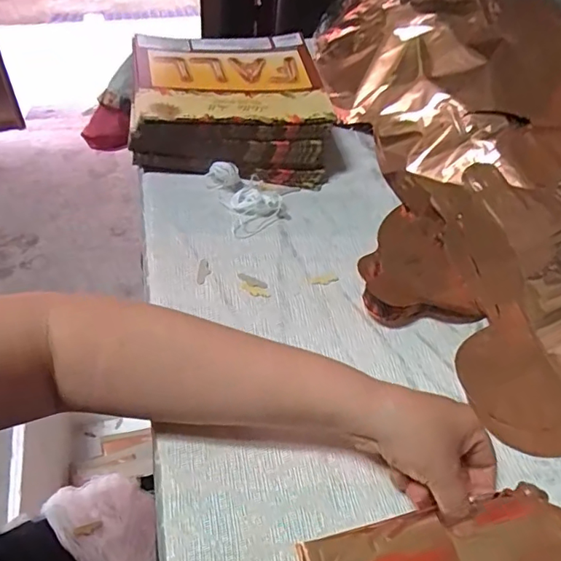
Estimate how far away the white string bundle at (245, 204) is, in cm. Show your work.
Edge pixels: (215, 162), (254, 235)
Real size ≈ 8.4 cm
Apparent size = √((254 − 215)² + (235 − 162)²) = 83 px
Focal length ≈ 500 px
Depth = focal length × real size ÷ apparent size = 500 × 8.4 ÷ 83 = 50.6 cm
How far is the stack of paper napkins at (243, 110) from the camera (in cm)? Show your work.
Edge pixels: (130, 114), (335, 114)
Real size ≈ 22.9 cm
Apparent size = 335 − 130 = 205 px
Depth = focal length × real size ÷ apparent size = 500 × 22.9 ÷ 205 = 55.9 cm
